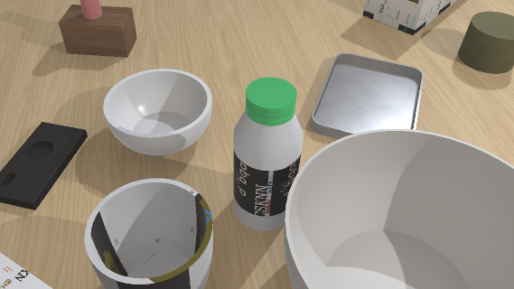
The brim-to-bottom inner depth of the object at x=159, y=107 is 3.4 cm.
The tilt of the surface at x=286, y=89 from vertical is 90°.
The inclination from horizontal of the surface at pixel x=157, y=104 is 49°.
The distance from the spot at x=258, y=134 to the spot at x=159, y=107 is 16.8 cm.
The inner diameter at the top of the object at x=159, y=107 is 8.0 cm.
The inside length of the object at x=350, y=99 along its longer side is 11.5 cm.
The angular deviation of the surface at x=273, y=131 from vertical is 23°.
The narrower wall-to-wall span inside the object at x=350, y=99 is 8.4 cm.
